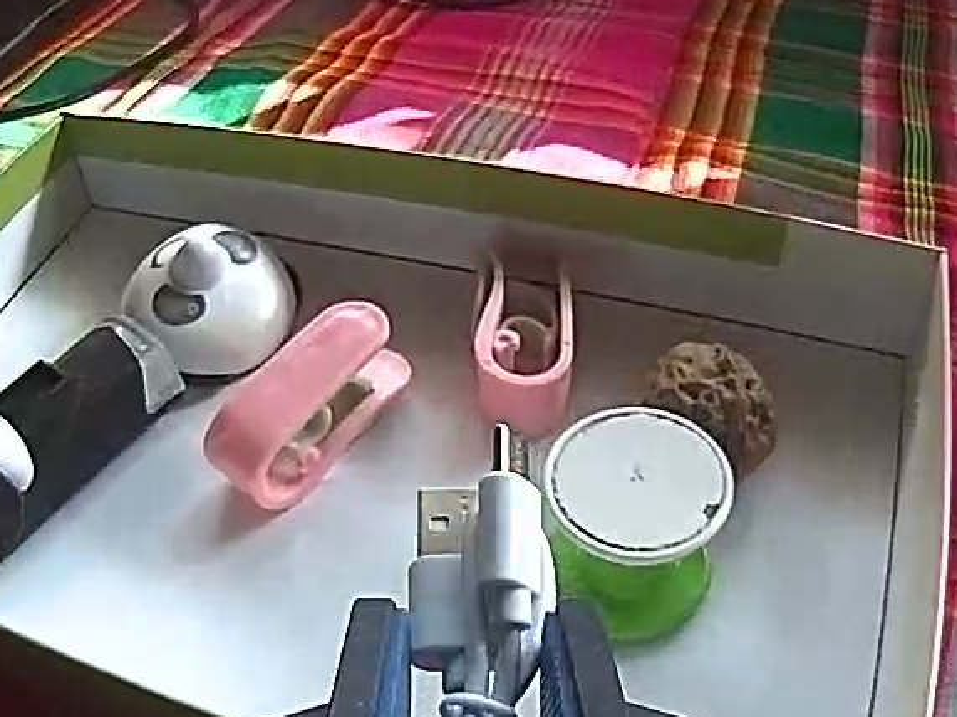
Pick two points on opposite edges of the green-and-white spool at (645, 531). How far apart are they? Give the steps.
True size ≈ 4.4 cm
Edge pixels: (624, 407), (663, 633)
Size in the image = √((663 − 624)² + (633 − 407)²) = 229 px
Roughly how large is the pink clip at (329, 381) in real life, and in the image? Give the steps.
True size ≈ 4.7 cm
Edge pixels: (229, 482), (388, 323)
Size in the image = √((388 − 229)² + (482 − 323)²) = 225 px
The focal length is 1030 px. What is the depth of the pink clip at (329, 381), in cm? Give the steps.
Distance = focal length × true size / size in the image = 1030 × 4.7 / 225 = 21.5 cm
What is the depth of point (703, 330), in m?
0.247
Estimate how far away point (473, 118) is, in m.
0.324
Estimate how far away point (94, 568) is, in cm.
21.0
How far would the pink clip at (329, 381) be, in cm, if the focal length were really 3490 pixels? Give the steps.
Distance = focal length × true size / size in the image = 3490 × 4.7 / 225 = 72.9 cm
